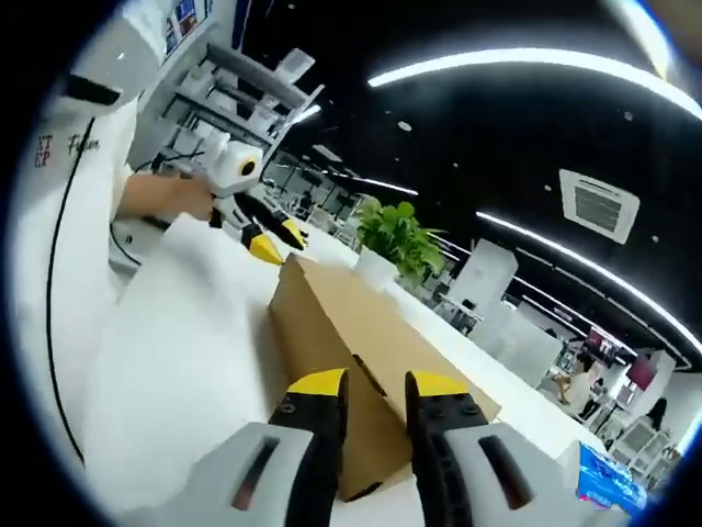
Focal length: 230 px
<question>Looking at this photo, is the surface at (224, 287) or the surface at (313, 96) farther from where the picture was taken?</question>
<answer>My answer is the surface at (313, 96).</answer>
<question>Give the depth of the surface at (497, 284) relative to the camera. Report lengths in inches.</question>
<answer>The surface at (497, 284) sits about 190.0 inches away.</answer>
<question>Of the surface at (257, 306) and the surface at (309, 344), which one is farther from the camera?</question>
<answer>Farther: the surface at (257, 306)</answer>
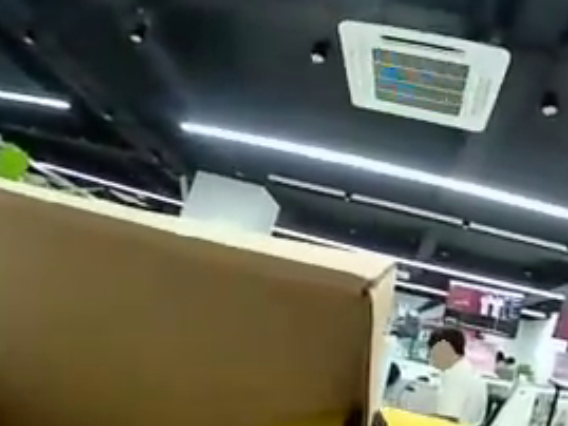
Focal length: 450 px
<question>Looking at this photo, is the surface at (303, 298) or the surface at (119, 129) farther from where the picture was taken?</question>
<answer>My answer is the surface at (119, 129).</answer>
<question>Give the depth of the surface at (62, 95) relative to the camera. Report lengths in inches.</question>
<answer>The surface at (62, 95) sits about 172.7 inches away.</answer>
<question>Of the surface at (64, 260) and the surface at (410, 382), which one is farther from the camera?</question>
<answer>Farther: the surface at (410, 382)</answer>
